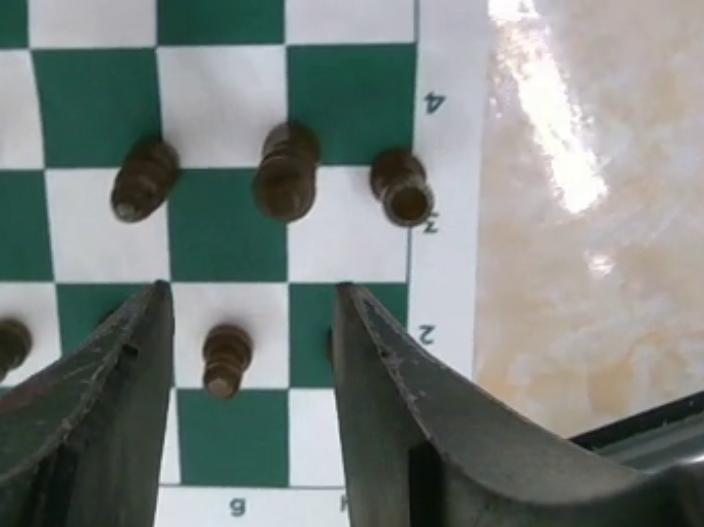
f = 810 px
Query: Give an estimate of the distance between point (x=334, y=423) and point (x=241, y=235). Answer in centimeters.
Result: Looks like 7.1 cm.
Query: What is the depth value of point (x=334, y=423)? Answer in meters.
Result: Approximately 0.272 m.
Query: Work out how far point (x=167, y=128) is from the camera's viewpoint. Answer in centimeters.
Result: Approximately 23.5 cm.
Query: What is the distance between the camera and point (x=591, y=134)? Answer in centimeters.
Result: Approximately 24.3 cm.
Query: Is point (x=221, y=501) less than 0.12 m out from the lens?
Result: No
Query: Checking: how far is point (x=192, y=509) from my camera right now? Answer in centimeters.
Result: Around 28.2 cm.
